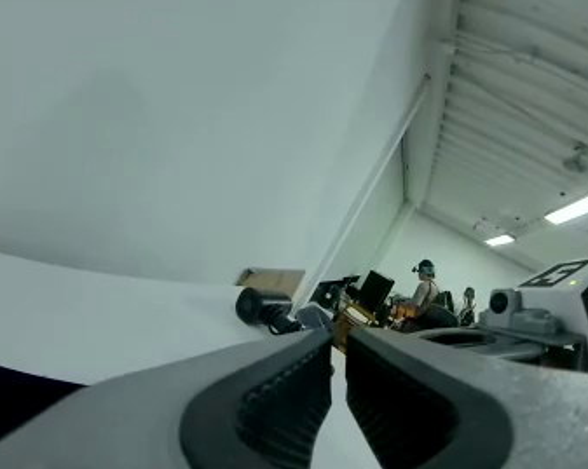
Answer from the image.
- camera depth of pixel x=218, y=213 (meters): 0.75
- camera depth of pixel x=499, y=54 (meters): 1.16
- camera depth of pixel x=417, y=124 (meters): 2.35
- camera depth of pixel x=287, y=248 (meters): 1.25
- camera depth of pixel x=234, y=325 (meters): 0.52
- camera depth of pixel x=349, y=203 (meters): 1.67
